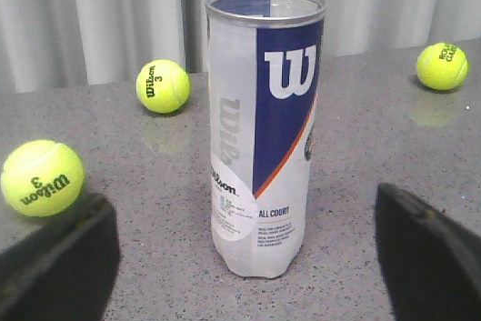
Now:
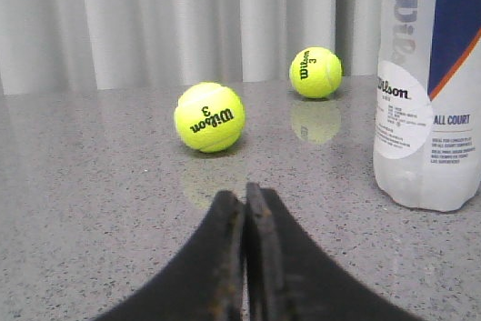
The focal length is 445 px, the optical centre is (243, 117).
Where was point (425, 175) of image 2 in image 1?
[254, 255]
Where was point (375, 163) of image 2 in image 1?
[212, 232]
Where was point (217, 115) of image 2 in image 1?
[50, 184]
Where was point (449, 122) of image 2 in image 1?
[272, 215]
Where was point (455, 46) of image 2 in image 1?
[274, 156]
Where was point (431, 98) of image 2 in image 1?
[255, 197]
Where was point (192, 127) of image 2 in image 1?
[22, 200]
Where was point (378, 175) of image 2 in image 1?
[216, 244]
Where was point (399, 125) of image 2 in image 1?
[230, 214]
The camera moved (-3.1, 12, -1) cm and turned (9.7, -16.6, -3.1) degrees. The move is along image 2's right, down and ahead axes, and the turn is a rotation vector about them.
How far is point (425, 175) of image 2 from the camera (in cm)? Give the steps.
Same point in image 1: (254, 255)
Lens distortion: small
Corrected for the turn = (254, 255) rotated by (-9.7, 16.6, 3.1) degrees = (383, 357)
Disparity in y = 357 − 175 = 182 px
Pixels from centre = 357 − 117 = 240 px
Depth = (focal length × move down − pixels from centre × move ahead) / disparity = (445 × 12 − 240 × (-1)) / 182 = (5340 − (-240)) / 182 = 5580 / 182 = 30.7 cm
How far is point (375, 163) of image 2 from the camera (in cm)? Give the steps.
Same point in image 1: (212, 232)
Lens distortion: small
Corrected for the turn = (212, 232) rotated by (-9.7, 16.6, 3.1) degrees = (336, 322)
Disparity in y = 322 − 163 = 159 px
Pixels from centre = 322 − 117 = 205 px
Depth = (focal length × move down − pixels from centre × move ahead) / disparity = (445 × 12 − 205 × (-1)) / 159 = (5340 − (-205)) / 159 = 5545 / 159 = 34.9 cm
